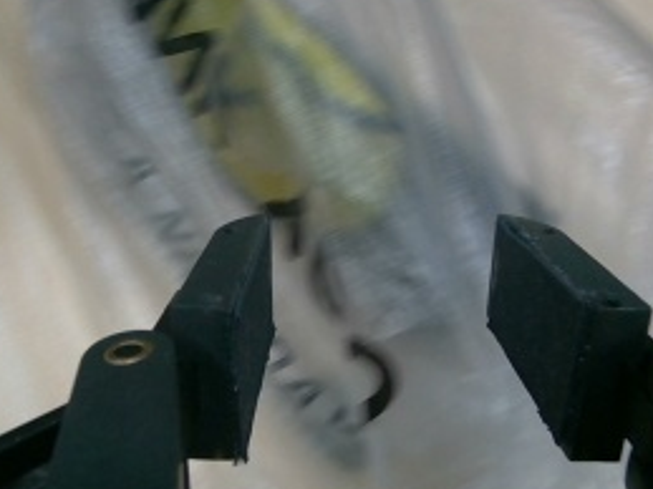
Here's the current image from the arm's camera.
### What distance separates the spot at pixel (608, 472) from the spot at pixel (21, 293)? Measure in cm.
23.3 cm.

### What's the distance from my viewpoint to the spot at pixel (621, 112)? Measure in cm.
26.8 cm.

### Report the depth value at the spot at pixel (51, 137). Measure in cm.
24.7 cm.

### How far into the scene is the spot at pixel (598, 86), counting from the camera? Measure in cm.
27.2 cm.

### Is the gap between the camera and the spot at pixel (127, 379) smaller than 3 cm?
Nope.

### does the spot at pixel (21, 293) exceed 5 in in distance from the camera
Yep.

